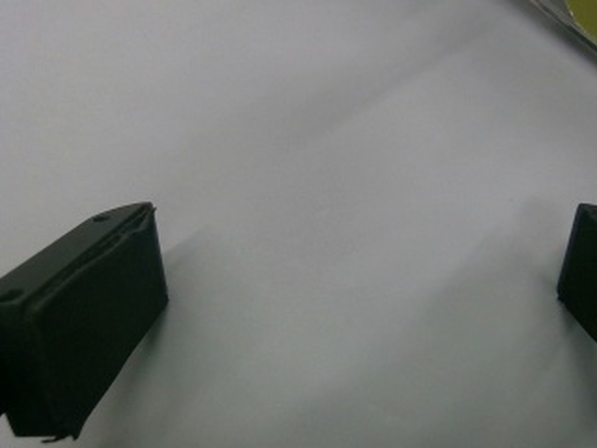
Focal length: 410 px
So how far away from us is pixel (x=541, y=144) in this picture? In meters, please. The camera is 0.109 m from pixel (x=541, y=144).
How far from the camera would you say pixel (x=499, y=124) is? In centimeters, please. Looks like 11.2 cm.
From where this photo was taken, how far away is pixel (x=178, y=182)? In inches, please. It's 4.4 in away.
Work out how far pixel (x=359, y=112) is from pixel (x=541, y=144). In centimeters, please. roughly 5.3 cm
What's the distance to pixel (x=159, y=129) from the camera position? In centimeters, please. 11.9 cm or so.
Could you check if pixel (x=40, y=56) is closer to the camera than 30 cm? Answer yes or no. Yes
